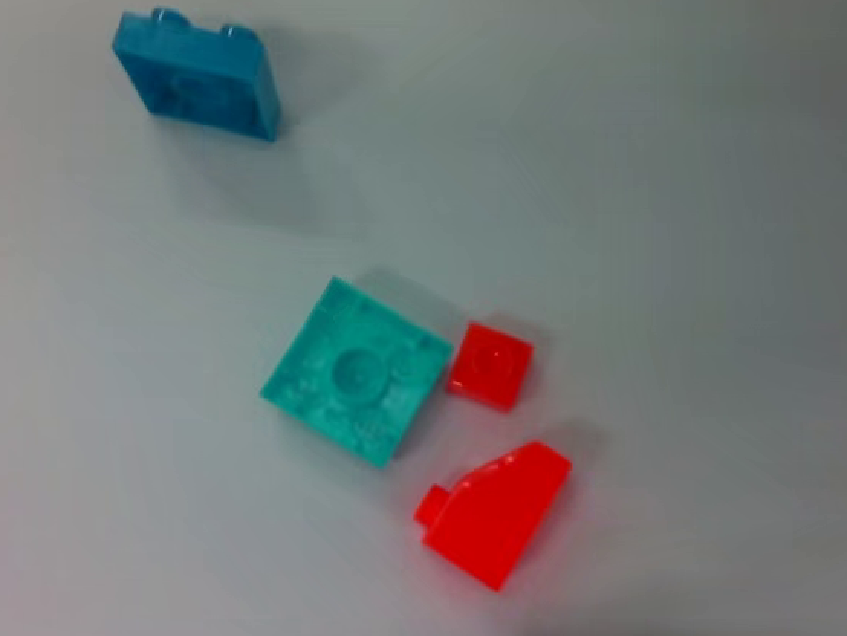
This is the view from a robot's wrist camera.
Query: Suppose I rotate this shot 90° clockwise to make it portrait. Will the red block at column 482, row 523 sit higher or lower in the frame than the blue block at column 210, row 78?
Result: Lower
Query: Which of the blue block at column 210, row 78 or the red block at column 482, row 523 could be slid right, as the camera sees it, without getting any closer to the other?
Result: The red block
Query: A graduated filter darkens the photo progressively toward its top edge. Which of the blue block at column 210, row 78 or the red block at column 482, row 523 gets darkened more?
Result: The blue block
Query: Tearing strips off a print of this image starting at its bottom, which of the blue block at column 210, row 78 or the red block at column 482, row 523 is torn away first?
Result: The red block
